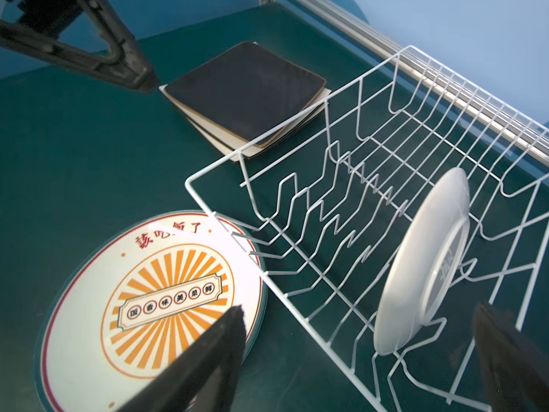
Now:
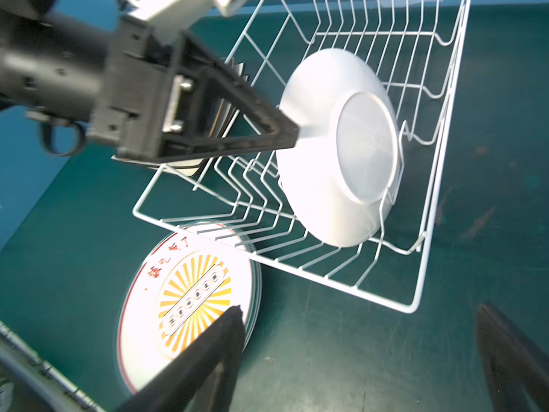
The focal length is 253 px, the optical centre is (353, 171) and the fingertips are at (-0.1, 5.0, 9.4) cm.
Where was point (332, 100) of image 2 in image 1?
[454, 220]
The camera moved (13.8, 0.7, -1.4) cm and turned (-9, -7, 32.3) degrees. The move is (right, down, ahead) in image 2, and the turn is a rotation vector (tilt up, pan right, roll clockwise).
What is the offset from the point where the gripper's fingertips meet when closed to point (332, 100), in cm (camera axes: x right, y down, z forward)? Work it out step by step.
Same point in image 1: (454, 220)
Lens distortion: small
Corrected for the turn = (454, 220) rotated by (9, 7, -32.3) degrees = (491, 110)
Shift in x = 491 − 332 = 159 px
Pixels from centre = 491 − 353 = 138 px
Depth = (focal length × move right − pixels from centre × move ahead) ÷ shift = (253 × 13.8 − 138 × (-1.4)) ÷ 159 = (3491.4 − (-193.2)) ÷ 159 = 3684.6 ÷ 159 = 23.2 cm
Right of the camera ≈ -1.9 cm
Down from the camera ≈ -6.1 cm
Offset = (right, down, depth) − fingertips = (-1.9, -6.1, 23.2) − (-0.1, 5.0, 9.4) = (-1.8, -11.1, 13.8) cm
Would closing now pinch that exact spot? no
